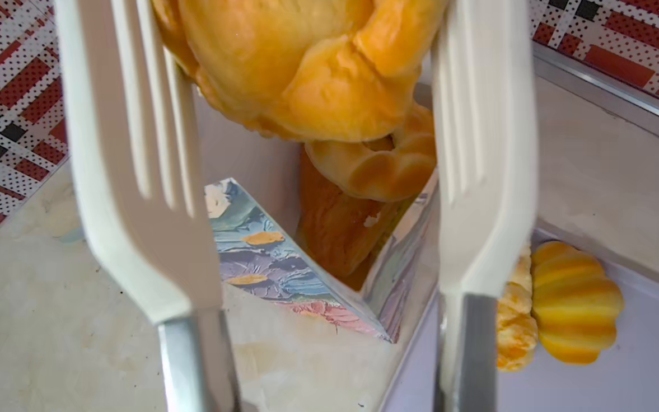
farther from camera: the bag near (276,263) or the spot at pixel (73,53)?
The bag near (276,263).
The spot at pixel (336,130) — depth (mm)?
Roughly 92 mm.
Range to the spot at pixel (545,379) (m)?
Roughly 0.313 m.
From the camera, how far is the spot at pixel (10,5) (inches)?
Roughly 16.6 in.
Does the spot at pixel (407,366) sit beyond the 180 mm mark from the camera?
Yes.
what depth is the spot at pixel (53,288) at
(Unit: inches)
Roughly 17.3 in.
